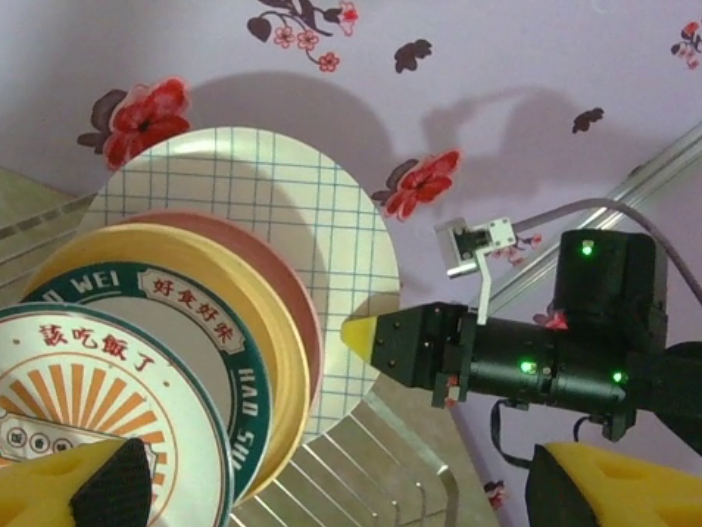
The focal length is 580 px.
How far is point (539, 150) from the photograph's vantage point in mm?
738

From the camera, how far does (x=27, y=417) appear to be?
301mm

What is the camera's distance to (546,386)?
1.285 ft

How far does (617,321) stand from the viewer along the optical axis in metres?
0.39

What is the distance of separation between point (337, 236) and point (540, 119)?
1.248ft

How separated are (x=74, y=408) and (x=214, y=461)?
8.0cm

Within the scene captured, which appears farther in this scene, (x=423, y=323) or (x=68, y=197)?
(x=68, y=197)

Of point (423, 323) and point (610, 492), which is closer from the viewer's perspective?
point (610, 492)

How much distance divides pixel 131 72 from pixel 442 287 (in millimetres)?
545

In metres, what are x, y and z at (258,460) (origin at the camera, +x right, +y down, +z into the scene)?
(-0.057, 0.121, 0.355)

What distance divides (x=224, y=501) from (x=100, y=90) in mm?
393

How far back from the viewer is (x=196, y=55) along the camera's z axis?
0.52 m

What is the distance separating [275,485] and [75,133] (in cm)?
38.0

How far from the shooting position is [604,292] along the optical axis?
39.3 centimetres

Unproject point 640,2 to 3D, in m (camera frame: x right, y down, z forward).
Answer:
(0.312, -0.281, 0.623)

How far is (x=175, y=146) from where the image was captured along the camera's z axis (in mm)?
432

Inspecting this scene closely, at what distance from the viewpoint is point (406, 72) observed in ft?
1.98

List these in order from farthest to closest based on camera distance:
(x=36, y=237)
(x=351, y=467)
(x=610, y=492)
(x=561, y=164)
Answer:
1. (x=561, y=164)
2. (x=351, y=467)
3. (x=36, y=237)
4. (x=610, y=492)

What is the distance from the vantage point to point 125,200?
1.414ft

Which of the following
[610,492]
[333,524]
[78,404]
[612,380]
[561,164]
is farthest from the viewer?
[561,164]

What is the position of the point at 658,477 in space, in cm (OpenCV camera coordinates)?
(4.1, 2.8, 7.7)

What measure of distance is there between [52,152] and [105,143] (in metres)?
0.05

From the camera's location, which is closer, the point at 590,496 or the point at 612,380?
the point at 590,496
